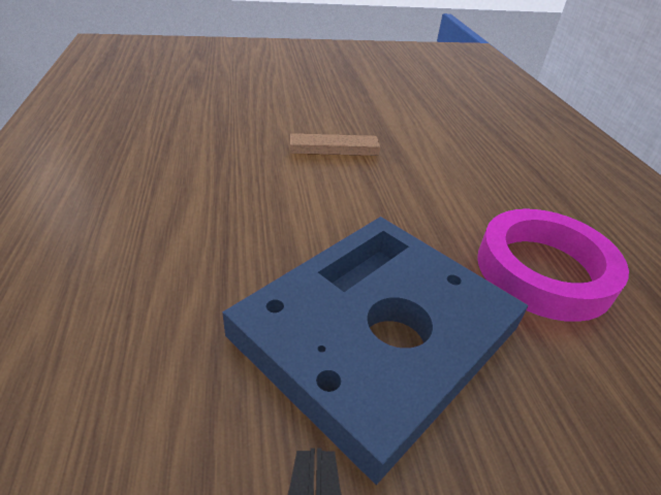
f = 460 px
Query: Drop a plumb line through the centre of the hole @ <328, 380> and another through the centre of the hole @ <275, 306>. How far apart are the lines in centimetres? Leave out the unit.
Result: 6.4
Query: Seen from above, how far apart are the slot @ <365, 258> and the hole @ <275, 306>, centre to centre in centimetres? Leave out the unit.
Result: 7.9
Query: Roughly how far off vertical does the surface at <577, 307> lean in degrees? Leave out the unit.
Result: 0
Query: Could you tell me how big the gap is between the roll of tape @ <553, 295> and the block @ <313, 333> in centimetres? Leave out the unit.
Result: 2.0
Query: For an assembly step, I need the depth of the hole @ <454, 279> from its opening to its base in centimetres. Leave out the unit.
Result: 0.6
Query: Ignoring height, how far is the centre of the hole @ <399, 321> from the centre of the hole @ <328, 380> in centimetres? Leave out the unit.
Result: 6.4
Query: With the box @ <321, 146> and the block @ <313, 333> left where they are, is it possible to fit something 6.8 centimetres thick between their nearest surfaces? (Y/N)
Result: Y
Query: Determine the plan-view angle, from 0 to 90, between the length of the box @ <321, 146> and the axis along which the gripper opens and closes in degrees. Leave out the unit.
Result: 5
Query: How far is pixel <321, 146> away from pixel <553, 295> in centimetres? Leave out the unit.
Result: 27.5
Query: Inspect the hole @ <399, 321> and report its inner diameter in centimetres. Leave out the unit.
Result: 4.2
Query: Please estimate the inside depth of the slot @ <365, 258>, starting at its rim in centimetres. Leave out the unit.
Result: 2.2
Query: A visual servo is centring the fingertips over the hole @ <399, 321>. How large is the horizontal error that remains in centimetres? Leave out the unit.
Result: 13.7
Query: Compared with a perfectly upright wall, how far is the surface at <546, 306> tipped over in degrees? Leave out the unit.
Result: 0
